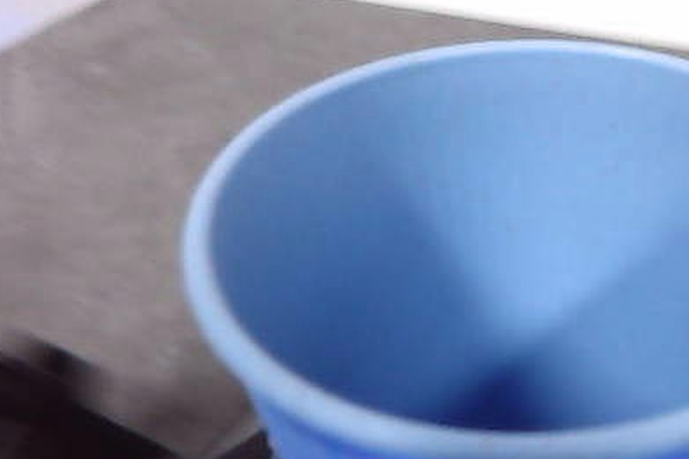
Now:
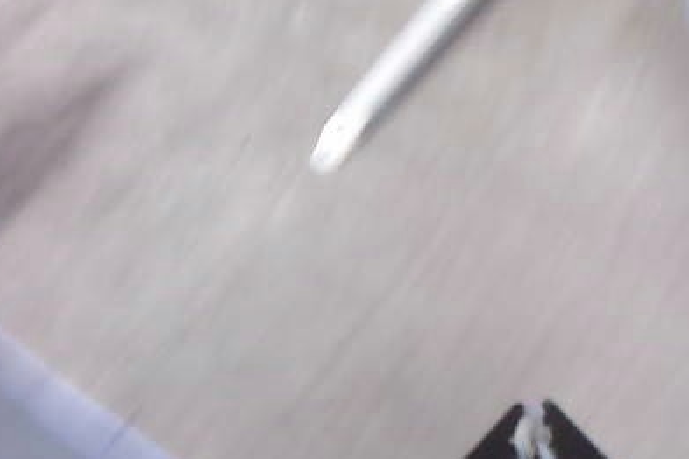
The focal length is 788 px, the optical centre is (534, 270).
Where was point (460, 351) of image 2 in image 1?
out of view
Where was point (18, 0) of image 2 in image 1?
out of view
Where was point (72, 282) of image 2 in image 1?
out of view
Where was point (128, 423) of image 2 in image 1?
out of view
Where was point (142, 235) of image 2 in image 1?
out of view
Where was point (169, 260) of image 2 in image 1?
out of view
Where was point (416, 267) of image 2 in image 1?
out of view
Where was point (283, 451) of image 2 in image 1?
out of view
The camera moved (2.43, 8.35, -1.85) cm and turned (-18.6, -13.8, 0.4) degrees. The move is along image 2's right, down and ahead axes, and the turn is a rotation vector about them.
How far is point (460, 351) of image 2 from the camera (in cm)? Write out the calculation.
In image 1: out of view, so can't triangulate
Depth ≈ 35.0 cm
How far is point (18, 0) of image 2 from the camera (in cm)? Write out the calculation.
In image 1: out of view, so can't triangulate
Depth ≈ 58.4 cm
